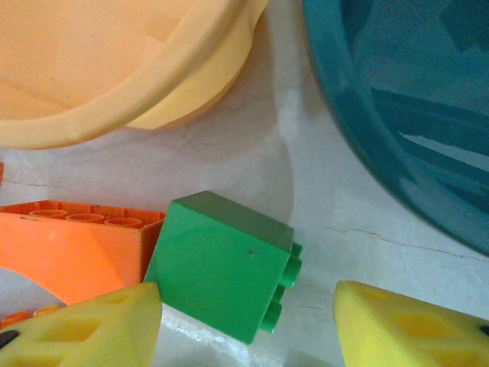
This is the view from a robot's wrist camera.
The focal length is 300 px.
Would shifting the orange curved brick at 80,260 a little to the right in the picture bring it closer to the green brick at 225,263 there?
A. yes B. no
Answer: A
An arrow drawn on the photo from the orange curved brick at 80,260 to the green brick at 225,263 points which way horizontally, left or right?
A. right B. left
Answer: A
